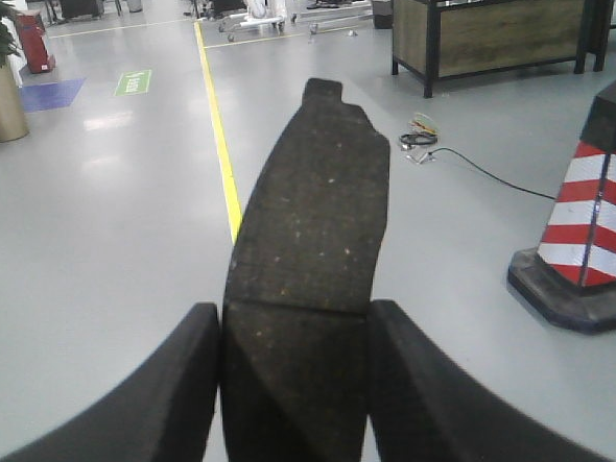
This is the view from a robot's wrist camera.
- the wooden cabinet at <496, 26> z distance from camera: 125.1in
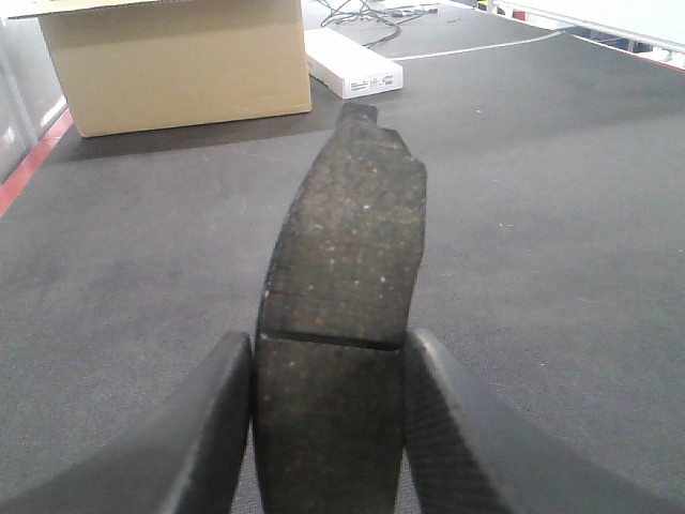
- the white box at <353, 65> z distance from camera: 44.5in
